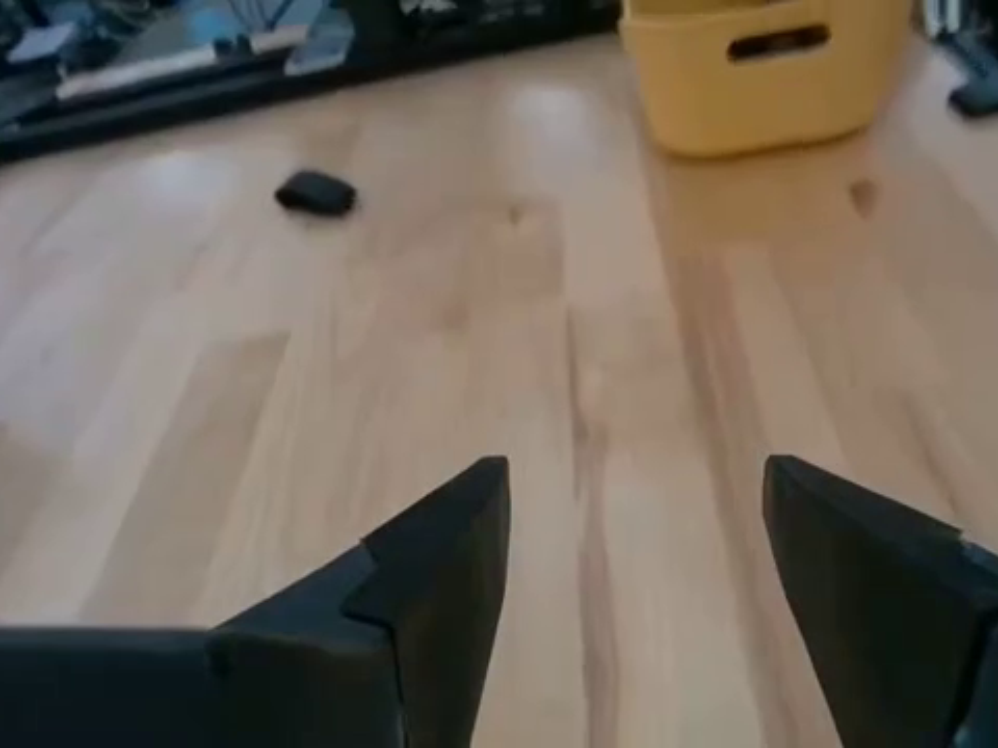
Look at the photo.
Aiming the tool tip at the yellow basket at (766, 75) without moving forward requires 8.0 centimetres right and 8.3 centimetres up.
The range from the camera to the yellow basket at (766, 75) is 32.0 centimetres.
